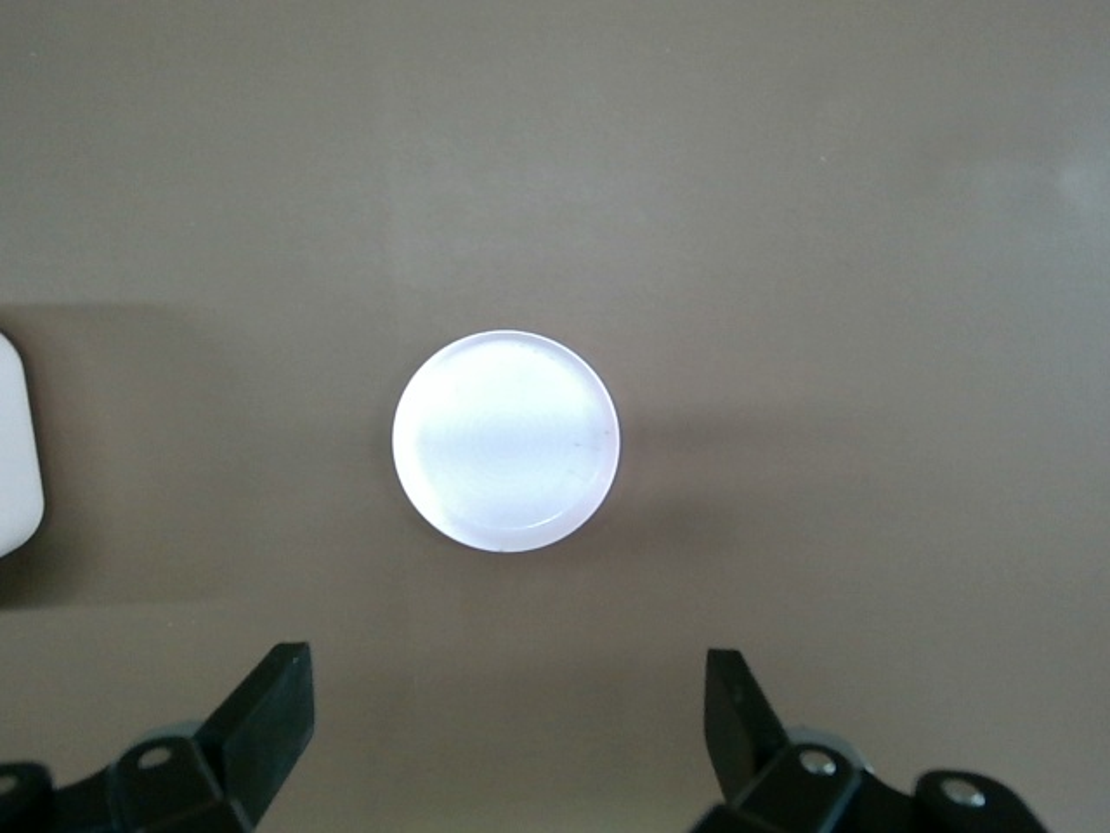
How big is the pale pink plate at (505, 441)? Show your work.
Real size ≈ 18.7 cm
Edges: (392, 441), (620, 441)
Apparent size = 620 - 392 = 228 px
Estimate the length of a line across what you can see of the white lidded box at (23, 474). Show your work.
Real size ≈ 15.0 cm
Edges: (23, 361), (23, 545)
Apparent size = 545 - 361 = 184 px
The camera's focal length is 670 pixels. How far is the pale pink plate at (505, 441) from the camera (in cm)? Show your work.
Distance = focal length * real size / apparent size = 670 * 18.7 / 228 = 55.0 cm
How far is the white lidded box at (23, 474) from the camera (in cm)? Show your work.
Distance = focal length * real size / apparent size = 670 * 15.0 / 184 = 54.6 cm
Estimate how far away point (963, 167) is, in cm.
54.0
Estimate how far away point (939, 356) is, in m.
0.56
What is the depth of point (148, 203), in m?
0.53
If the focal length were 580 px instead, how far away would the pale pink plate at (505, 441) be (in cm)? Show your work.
Distance = focal length * real size / apparent size = 580 * 18.7 / 228 = 47.6 cm
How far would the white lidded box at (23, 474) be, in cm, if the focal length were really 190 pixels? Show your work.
Distance = focal length * real size / apparent size = 190 * 15.0 / 184 = 15.5 cm
